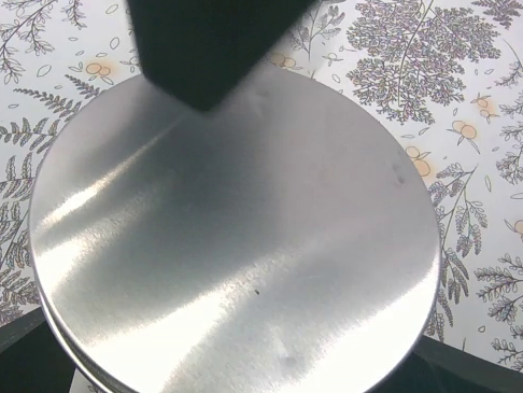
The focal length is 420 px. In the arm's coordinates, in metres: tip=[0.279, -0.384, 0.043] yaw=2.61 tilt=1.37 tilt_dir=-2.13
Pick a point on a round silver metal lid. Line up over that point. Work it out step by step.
Round silver metal lid: pixel (236, 260)
Spot straight below the gripper: (208, 304)
Gap right in the picture ≈ -0.003 m
Gap up in the picture ≈ -0.019 m (measured in the arm's xy plane; from this camera angle, the point appears above the landing spot)
Picture right, in the arm's axes = (cos(yaw), sin(yaw)) = (cos(2.61), sin(2.61)) = (-0.862, 0.507)
Picture up, in the arm's axes = (-sin(yaw), cos(yaw)) = (-0.507, -0.862)
Move = gap right × picture right + gap up × picture up = -0.003 × (-0.862, 0.507) + (-0.019) × (-0.507, -0.862) = (0.012, 0.015) m
New position = tip + move = (0.279, -0.384) + (0.012, 0.015) = (0.291, -0.369) m
Length of the move = √(0.012² + 0.015²) = 0.019 m
Already lined up (within 0.02 m)? 0.019 < 0.02, so yes
